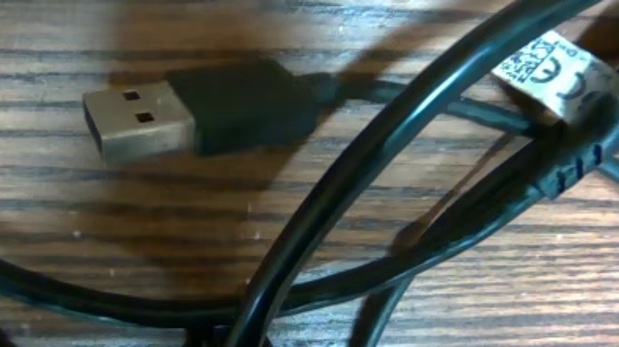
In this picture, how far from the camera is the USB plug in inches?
2.9
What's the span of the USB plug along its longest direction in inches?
1.3
